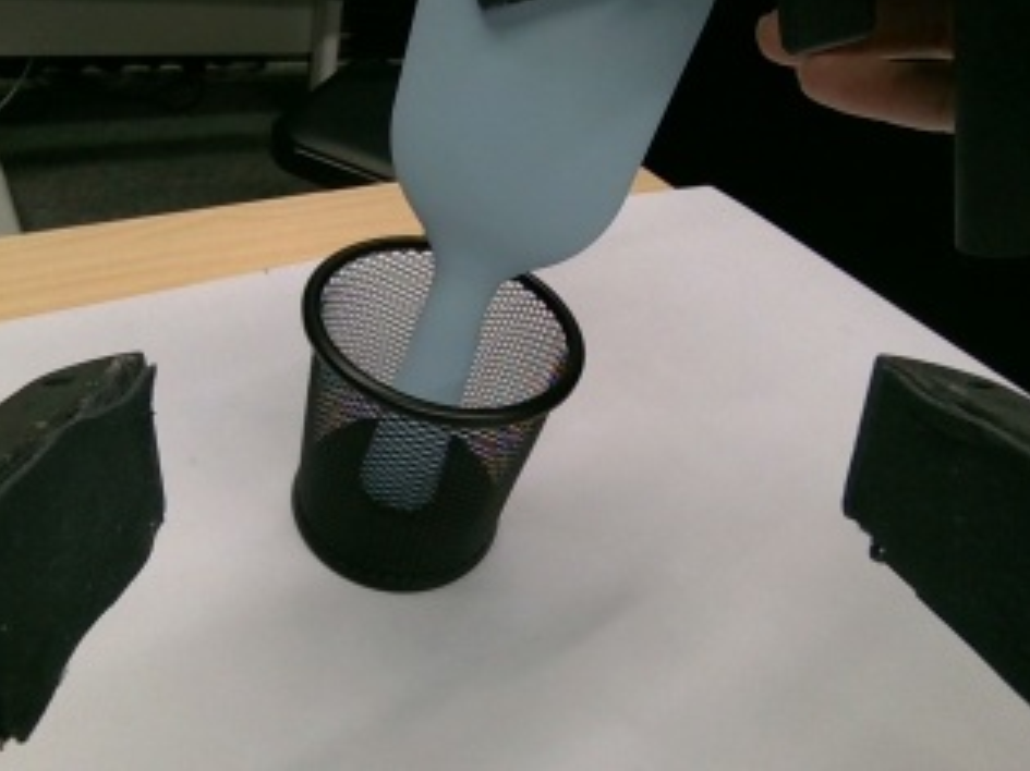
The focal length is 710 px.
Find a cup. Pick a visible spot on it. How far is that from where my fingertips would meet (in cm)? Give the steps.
Where the fingertips would meet: pixel (521, 391), depth ~ 11.2 cm
Cup: pixel (394, 445), depth ~ 21.1 cm
Forward = object depth - fingertip depth = 21.1 - 11.2 = 9.9 cm
Right of the fingertips ~ -2.9 cm
Down from the fingertips ~ 1.8 cm
Straight-line distance = sqrt(forward**2 + right**2 + down**2) = sqrt(9.9**2 + (-2.9)**2 + 1.8**2) = 10.5 cm
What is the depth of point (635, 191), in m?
0.577
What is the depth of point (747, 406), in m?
0.384
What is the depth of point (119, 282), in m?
0.384
